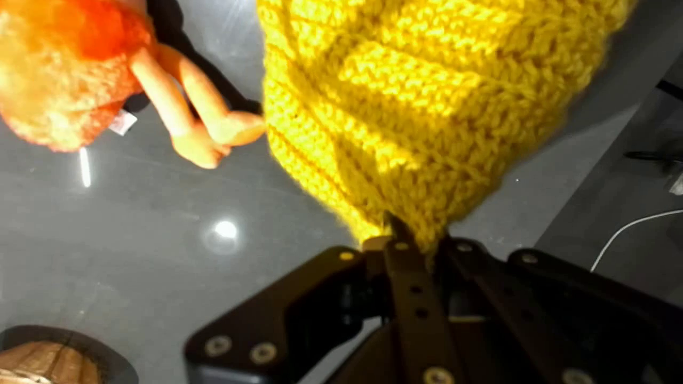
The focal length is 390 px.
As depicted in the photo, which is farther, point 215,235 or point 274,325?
point 215,235

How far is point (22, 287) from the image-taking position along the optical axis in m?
0.368

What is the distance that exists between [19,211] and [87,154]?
0.094 metres

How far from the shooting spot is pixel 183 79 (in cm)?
22.4

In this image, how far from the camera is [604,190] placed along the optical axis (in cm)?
139.4

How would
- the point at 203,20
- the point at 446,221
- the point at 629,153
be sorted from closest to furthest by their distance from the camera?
the point at 446,221 < the point at 203,20 < the point at 629,153

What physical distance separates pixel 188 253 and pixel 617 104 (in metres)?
0.328

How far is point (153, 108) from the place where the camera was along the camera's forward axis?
255 mm

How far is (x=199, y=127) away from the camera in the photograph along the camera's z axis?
9.42 inches

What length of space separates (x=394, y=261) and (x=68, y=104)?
0.169m

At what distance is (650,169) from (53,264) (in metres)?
1.647

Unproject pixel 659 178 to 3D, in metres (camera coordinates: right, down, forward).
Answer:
(1.099, -0.050, 1.359)

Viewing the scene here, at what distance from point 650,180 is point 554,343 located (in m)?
1.647

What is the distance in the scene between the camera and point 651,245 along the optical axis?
1535 mm

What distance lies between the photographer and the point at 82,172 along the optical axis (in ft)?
0.944

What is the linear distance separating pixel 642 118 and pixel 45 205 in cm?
151.9

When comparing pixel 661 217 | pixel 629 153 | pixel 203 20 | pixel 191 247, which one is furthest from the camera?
pixel 661 217

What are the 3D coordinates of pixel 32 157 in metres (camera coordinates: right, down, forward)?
(-0.223, -0.026, 0.282)

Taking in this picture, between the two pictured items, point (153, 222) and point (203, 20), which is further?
point (153, 222)

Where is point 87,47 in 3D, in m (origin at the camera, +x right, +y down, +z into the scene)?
(-0.113, -0.065, 0.174)

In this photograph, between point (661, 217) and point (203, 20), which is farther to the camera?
point (661, 217)

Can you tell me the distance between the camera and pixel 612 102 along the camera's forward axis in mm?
238

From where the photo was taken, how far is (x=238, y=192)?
292 millimetres
